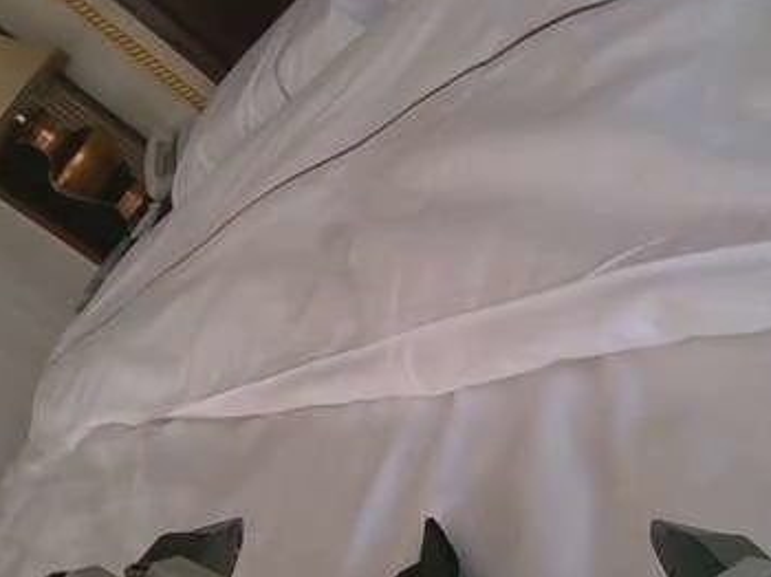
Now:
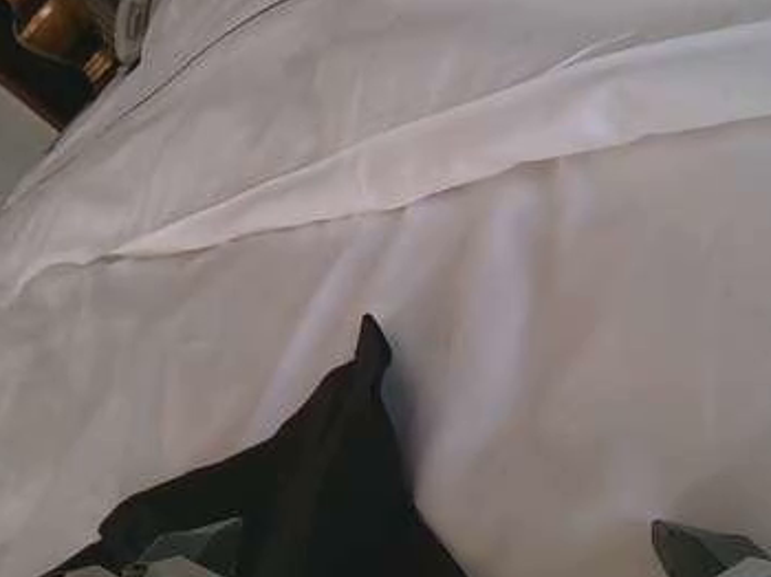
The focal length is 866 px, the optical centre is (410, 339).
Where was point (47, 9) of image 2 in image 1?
[80, 156]
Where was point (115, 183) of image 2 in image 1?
[161, 347]
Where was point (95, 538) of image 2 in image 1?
out of view
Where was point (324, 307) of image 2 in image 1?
[383, 499]
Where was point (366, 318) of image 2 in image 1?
[429, 521]
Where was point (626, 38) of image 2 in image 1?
[661, 244]
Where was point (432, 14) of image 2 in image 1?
[462, 202]
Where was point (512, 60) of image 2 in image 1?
[548, 259]
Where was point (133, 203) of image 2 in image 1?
[180, 368]
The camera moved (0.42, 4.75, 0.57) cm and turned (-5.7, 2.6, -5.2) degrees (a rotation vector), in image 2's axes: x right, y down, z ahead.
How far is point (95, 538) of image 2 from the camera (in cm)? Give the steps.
Match in image 1: out of view, so can't triangulate
Depth by eye ≈ 42.6 cm
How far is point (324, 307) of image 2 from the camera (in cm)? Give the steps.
Match in image 1: (383, 499)
Lens distortion: small
Corrected for the turn = (383, 499) rotated by (5.7, -2.6, 5.2) degrees = (334, 407)
Shift in y = 407 - 307 = 100 px
Pixels from centre = 407 - 339 = 68 px
Depth = (focal length * move down - pixels from centre * move ahead) / shift = (866 * 4.75 - 68 * 0.57) / 100 = (4113.5 - 38.76) / 100 = 4074.74 / 100 = 40.7 cm
